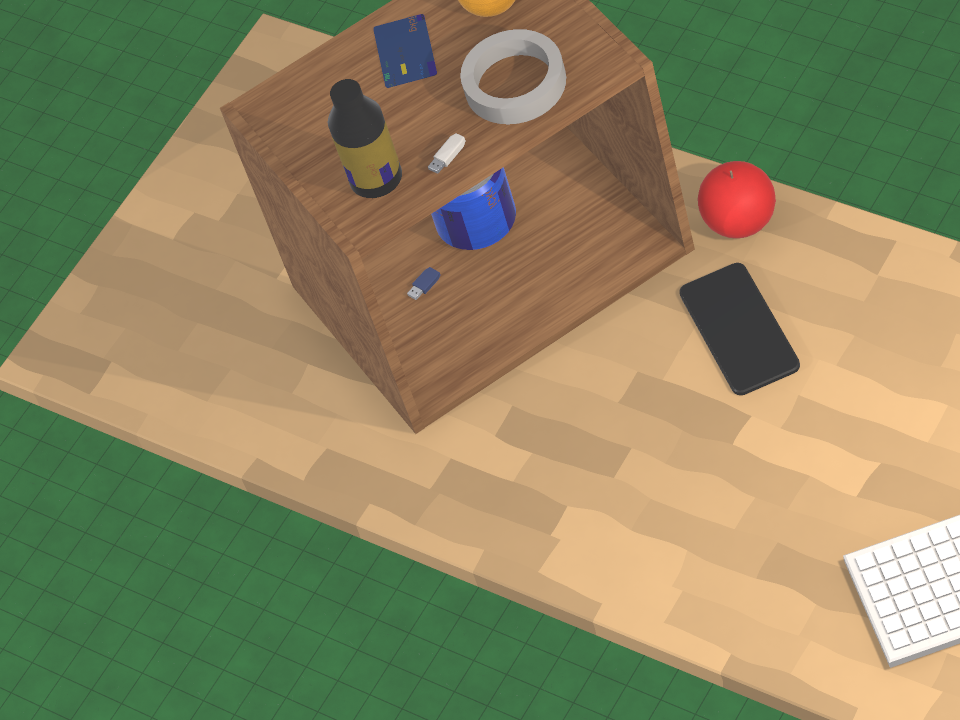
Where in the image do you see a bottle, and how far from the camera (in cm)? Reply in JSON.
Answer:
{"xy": [363, 141], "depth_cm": 291.9}

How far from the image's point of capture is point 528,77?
3.039 meters

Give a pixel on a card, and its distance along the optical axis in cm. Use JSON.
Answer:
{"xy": [405, 51], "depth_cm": 309.0}

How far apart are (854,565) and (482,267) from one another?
563mm

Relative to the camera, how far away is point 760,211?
3.213 metres

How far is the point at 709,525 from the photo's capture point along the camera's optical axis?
3.062 meters

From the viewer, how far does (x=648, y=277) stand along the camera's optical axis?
3.252m

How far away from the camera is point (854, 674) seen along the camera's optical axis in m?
2.933

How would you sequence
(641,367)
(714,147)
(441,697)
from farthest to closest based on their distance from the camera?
(714,147) > (441,697) > (641,367)

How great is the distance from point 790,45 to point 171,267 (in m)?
1.474

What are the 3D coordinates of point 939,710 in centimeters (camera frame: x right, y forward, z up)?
(43.6, 289.3, -33.3)

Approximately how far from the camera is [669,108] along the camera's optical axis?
14.906ft

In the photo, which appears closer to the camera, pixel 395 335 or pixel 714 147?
pixel 395 335

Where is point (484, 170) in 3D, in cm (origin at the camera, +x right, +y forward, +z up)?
(0.4, 298.1, 18.5)

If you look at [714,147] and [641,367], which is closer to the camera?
[641,367]

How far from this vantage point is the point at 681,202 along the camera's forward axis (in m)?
3.197

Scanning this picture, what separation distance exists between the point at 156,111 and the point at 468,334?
63.63 inches

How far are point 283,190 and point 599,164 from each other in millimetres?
443

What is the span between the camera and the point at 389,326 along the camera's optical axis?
327.1cm
